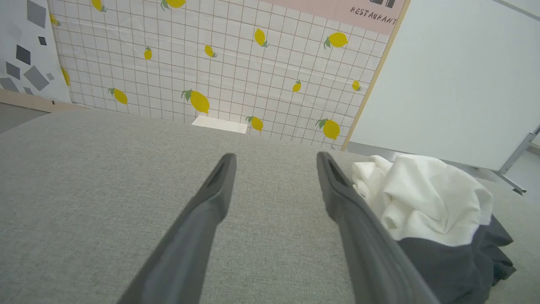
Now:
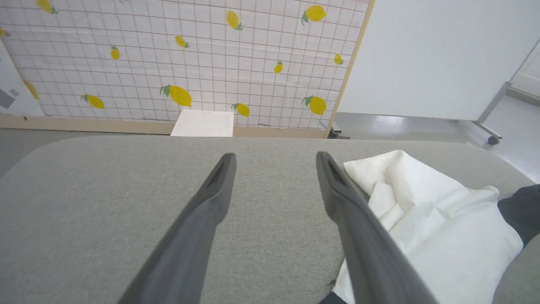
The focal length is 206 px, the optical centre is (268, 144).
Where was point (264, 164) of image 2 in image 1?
[269, 156]
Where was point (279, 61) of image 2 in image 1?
[298, 81]
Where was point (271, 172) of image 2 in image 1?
[274, 162]
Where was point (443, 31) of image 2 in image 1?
[463, 74]
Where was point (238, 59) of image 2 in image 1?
[260, 74]
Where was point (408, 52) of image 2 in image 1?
[427, 90]
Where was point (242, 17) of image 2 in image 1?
[269, 35]
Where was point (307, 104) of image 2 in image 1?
[321, 126]
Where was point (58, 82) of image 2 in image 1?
[91, 73]
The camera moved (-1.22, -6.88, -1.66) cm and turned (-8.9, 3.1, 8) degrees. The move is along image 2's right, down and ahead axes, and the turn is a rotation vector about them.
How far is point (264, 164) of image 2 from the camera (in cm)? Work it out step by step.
Same point in image 1: (269, 156)
Lens distortion: small
Corrected for the turn = (269, 156) rotated by (8.9, -3.1, -8) degrees = (257, 125)
Disparity in y = 125 − 164 = -39 px
Pixels from centre = 125 − 144 = -19 px
Depth = (focal length × move down − pixels from centre × move ahead) / disparity = (206 × (-6.88) − (-19) × (-1.66)) / (-39) = (-1417.28 − 31.54) / (-39) = -1448.82 / (-39) = 37.1 cm
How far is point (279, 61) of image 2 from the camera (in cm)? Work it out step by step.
Same point in image 1: (298, 81)
Lens distortion: small
Corrected for the turn = (298, 81) rotated by (8.9, -3.1, -8) degrees = (276, 41)
Disparity in y = 41 − 61 = -20 px
Pixels from centre = 41 − 144 = -103 px
Depth = (focal length × move down − pixels from centre × move ahead) / disparity = (206 × (-6.88) − (-103) × (-1.66)) / (-20) = (-1417.28 − 170.98) / (-20) = -1588.26 / (-20) = 79.4 cm
